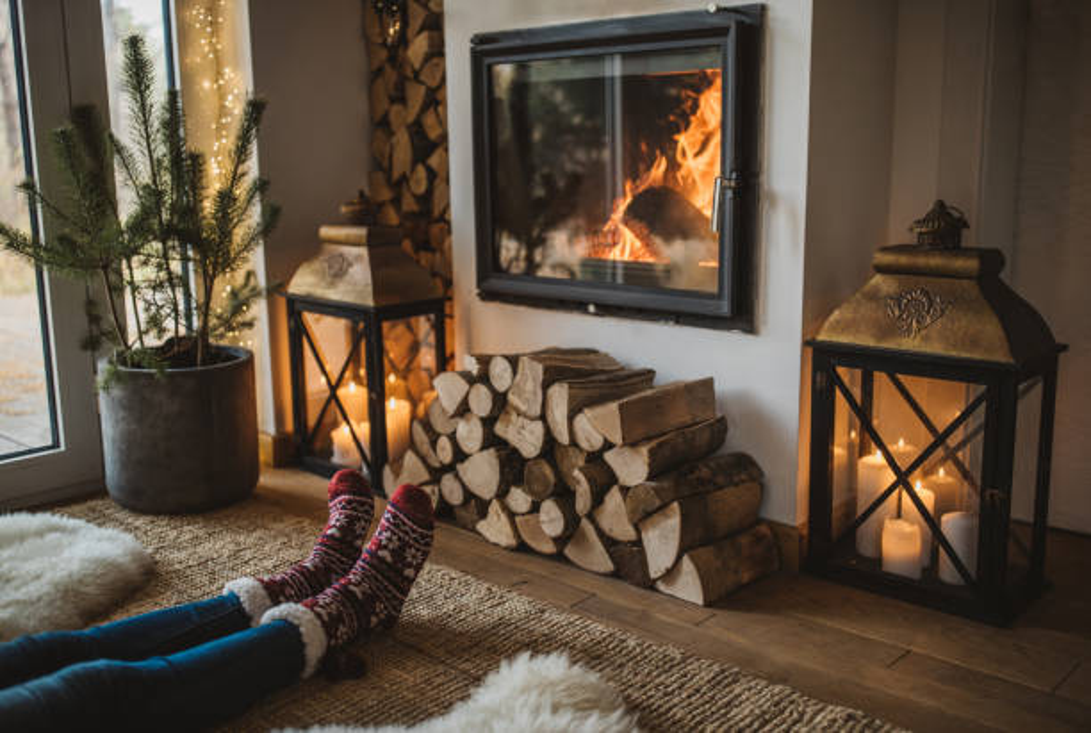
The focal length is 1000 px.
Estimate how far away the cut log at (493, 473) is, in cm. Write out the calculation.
Edges: (465, 488), (518, 456)
Actual size ≈ 15.8 cm
Apparent size = √((518 - 465)² + (488 - 456)²) = 62 px
Depth = focal length × actual size / apparent size = 1000 × 15.8 / 62 = 254.8 cm
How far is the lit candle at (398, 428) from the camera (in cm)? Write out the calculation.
Edges: (395, 397), (395, 460)
Actual size ≈ 19.2 cm
Apparent size = 460 - 397 = 63 px
Depth = focal length × actual size / apparent size = 1000 × 19.2 / 63 = 304.8 cm
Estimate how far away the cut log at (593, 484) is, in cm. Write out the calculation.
Edges: (589, 461), (589, 513)
Actual size ≈ 12.3 cm
Apparent size = 513 - 461 = 52 px
Depth = focal length × actual size / apparent size = 1000 × 12.3 / 52 = 236.5 cm
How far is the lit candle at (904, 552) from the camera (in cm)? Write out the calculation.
Edges: (901, 518), (901, 576)
Actual size ≈ 13.0 cm
Apparent size = 576 - 518 = 58 px
Depth = focal length × actual size / apparent size = 1000 × 13.0 / 58 = 224.1 cm
